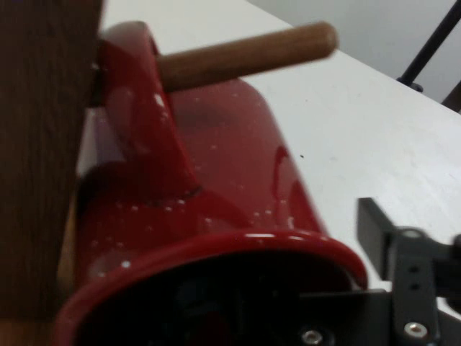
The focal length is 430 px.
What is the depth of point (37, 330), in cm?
18.7
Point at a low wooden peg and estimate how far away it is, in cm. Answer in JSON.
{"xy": [245, 58], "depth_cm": 11.0}
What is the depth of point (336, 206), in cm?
32.9
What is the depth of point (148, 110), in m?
0.107
